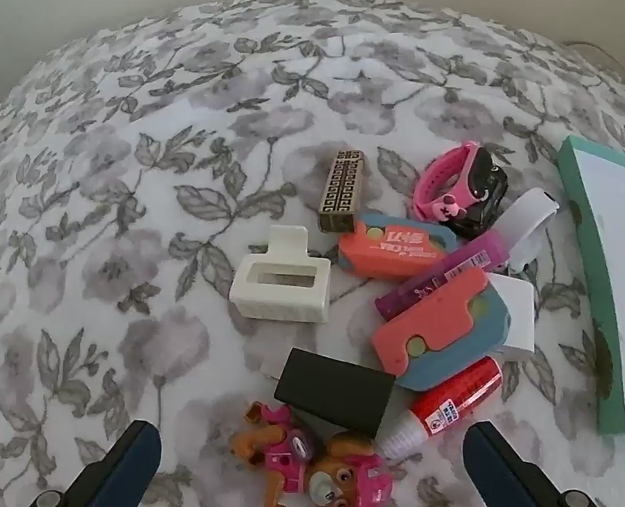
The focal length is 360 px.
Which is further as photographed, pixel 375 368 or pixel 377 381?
pixel 375 368

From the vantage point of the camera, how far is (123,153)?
0.294m

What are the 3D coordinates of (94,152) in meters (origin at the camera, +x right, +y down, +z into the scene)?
(-0.207, -0.108, 0.293)

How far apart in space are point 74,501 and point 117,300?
0.192 m

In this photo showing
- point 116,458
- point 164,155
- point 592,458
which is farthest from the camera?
point 164,155

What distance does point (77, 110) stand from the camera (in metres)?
0.365

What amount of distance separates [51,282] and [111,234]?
0.223 ft

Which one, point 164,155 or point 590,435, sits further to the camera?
point 164,155

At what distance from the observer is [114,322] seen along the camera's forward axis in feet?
0.709

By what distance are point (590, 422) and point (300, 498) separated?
0.619 ft

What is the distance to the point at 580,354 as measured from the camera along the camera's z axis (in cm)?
18.1

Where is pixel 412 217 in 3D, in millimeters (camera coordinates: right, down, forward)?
(67, -26, 236)

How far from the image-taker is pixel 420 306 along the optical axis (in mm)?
176

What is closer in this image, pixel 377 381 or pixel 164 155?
pixel 377 381

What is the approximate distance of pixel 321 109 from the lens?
11.63 inches

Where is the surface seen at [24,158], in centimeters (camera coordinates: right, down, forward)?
(-36.3, -14.5, 34.0)

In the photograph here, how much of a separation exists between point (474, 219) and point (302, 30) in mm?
323

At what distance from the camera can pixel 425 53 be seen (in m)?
0.334

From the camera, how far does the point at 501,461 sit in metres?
0.070

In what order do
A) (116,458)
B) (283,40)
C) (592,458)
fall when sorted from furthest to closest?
(283,40), (592,458), (116,458)

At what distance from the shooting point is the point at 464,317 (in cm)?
16.0

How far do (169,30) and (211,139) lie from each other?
0.312 m

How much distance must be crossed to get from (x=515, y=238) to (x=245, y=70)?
0.997 ft
